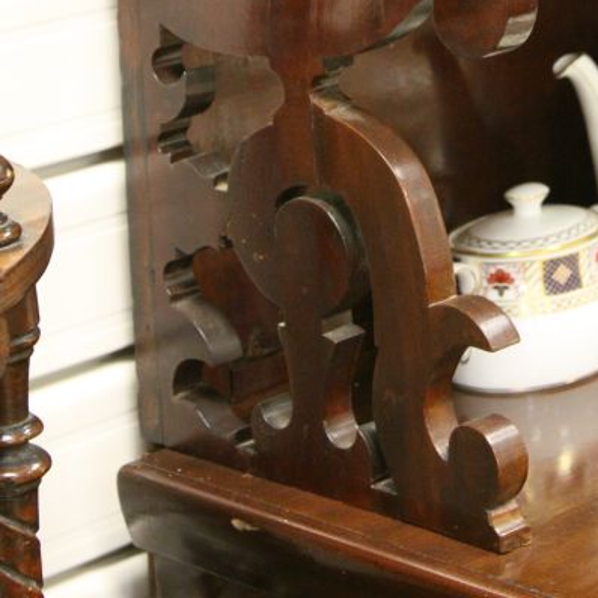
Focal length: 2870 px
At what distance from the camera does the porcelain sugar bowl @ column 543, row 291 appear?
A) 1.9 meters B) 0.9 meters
A
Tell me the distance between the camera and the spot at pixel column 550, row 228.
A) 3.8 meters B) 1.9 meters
B
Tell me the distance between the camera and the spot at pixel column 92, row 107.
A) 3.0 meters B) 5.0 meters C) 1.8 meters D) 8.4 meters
C
